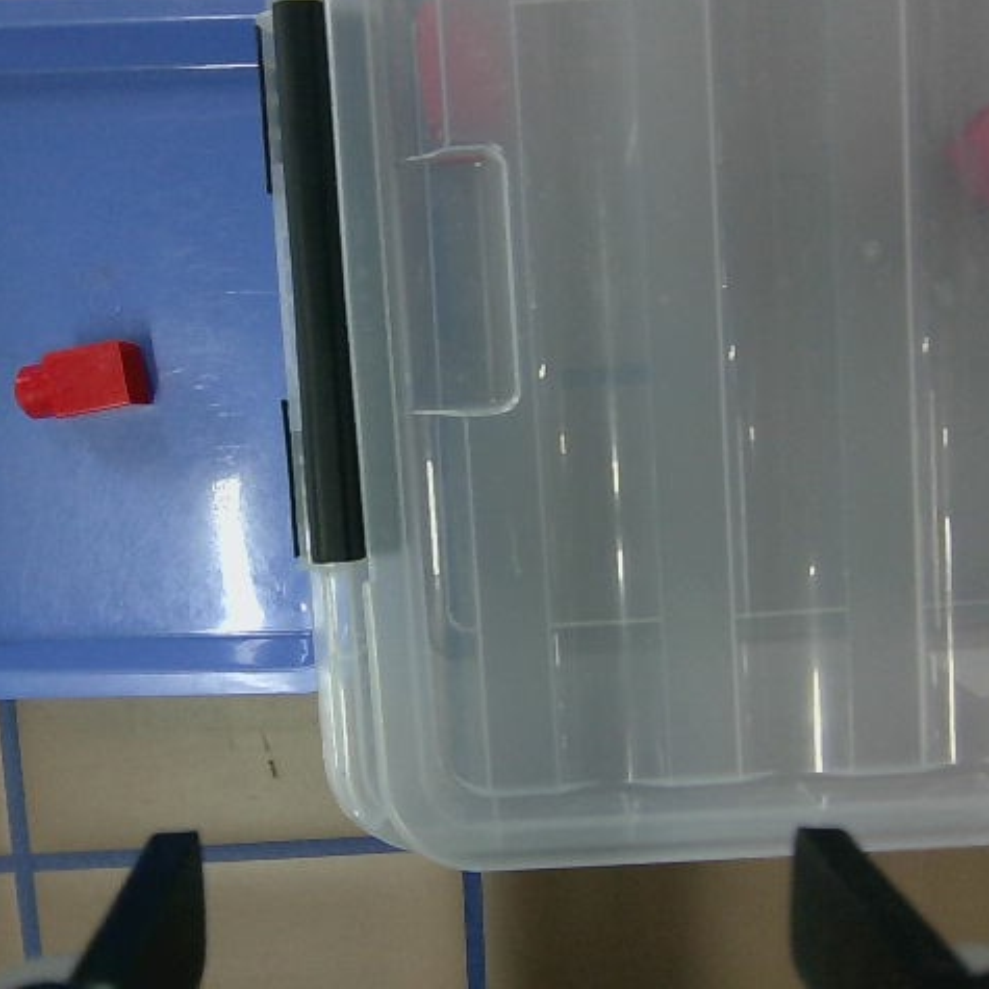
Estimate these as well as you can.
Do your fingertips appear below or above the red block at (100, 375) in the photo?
Below
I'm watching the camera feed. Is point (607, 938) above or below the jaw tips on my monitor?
Below
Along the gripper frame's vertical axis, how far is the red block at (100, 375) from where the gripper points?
Up: 8.1 cm
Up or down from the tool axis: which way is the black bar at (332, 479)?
Up
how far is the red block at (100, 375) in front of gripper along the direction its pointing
Approx. 30.6 cm
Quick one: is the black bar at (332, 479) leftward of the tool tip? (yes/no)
Yes
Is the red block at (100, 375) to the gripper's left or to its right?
Left
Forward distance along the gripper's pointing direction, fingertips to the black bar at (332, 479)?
Approx. 15.6 cm
